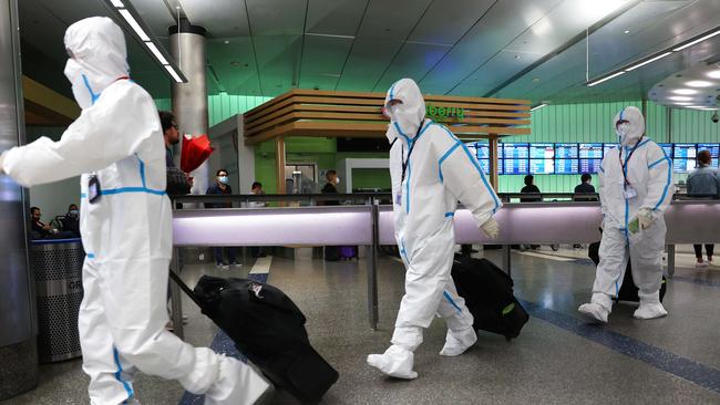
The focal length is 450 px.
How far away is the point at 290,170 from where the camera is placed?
11.7m

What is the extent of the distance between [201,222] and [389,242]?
4.49 feet

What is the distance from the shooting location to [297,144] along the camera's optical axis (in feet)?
38.7

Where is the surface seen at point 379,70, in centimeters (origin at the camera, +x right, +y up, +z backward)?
(47, 320, -1098)

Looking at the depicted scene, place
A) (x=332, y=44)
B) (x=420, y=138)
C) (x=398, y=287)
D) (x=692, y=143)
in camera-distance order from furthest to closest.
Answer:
(x=692, y=143), (x=332, y=44), (x=398, y=287), (x=420, y=138)

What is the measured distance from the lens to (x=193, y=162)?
2.65m

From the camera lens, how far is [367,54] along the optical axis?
980 cm

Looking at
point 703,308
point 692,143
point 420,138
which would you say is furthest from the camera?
point 692,143

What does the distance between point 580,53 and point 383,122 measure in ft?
15.0

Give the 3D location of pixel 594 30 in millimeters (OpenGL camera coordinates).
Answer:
(4393, 3230, -8508)

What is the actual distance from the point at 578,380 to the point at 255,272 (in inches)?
175

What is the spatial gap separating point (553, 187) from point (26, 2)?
46.6ft

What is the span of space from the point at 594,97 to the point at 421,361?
14.0 metres

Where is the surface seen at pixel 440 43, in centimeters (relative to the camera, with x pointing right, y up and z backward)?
(162, 321, -916)

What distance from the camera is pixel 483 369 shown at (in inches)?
95.2

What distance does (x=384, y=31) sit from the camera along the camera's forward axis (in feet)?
28.0

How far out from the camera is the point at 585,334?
2.99 metres

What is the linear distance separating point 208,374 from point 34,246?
1.71m

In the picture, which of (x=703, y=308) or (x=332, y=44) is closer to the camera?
(x=703, y=308)

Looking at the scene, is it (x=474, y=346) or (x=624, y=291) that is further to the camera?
(x=624, y=291)

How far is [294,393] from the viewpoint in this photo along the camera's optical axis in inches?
77.5

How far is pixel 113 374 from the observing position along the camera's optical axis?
172 cm

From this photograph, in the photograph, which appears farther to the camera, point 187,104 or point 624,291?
point 187,104
